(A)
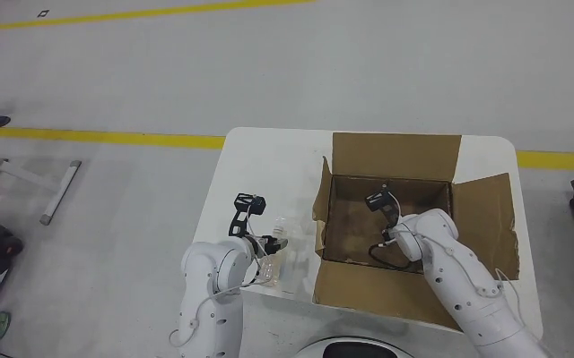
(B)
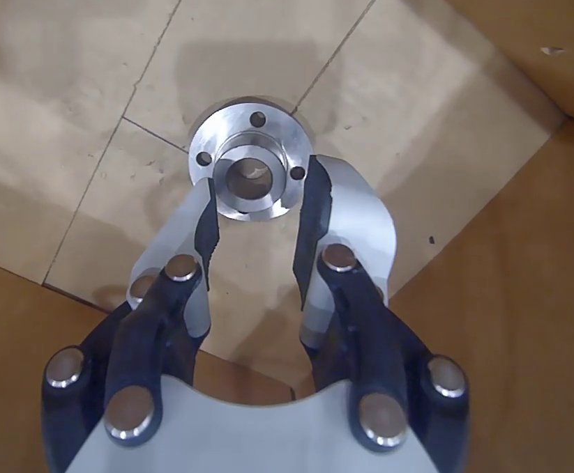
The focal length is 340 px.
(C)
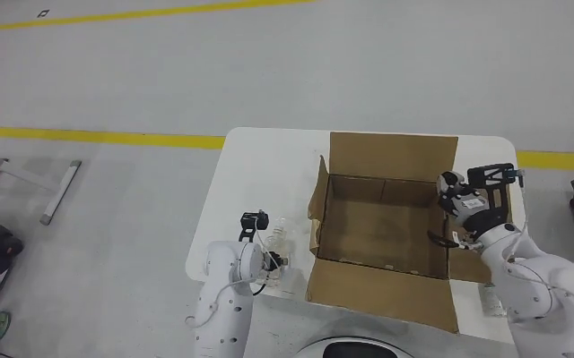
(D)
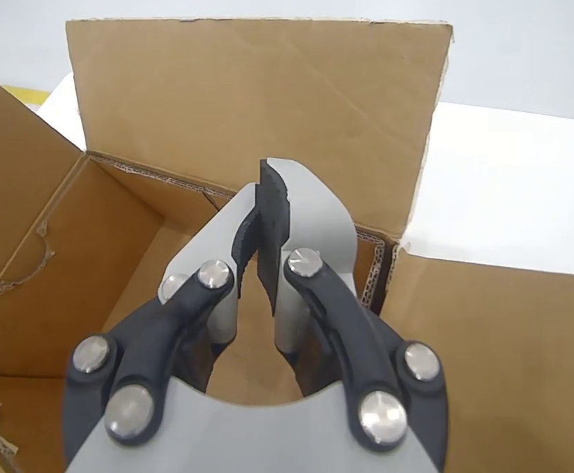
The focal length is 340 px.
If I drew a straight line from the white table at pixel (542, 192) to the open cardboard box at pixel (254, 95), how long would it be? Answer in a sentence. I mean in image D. I'd say 320mm.
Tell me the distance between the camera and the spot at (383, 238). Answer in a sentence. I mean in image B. I'd say 102mm.
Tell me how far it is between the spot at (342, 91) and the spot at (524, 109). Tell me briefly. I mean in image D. About 1157mm.
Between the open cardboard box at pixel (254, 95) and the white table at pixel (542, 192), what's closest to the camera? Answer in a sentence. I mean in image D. That's the open cardboard box.
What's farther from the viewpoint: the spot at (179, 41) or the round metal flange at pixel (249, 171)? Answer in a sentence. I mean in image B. I'd go with the round metal flange at pixel (249, 171).
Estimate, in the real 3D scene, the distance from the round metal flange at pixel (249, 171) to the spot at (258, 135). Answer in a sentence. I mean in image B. That's roughly 18mm.
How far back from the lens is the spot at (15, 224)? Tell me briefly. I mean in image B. Somewhere near 151mm.
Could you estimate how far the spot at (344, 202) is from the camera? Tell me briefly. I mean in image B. Depth: 103mm.
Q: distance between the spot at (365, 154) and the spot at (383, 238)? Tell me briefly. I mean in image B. ~64mm
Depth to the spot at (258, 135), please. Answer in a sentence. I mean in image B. I'd estimate 136mm.
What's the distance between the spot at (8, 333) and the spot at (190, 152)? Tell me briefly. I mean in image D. About 239mm, straight-line.
